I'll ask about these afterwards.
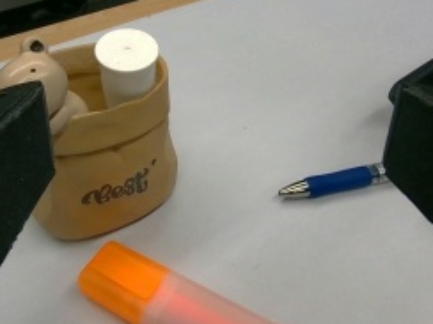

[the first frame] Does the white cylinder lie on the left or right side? left
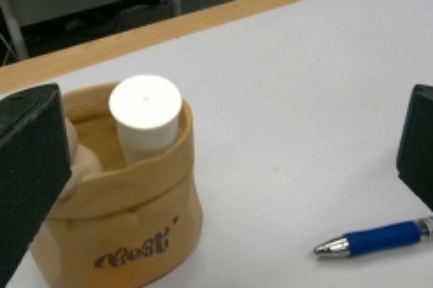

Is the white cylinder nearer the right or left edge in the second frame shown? left
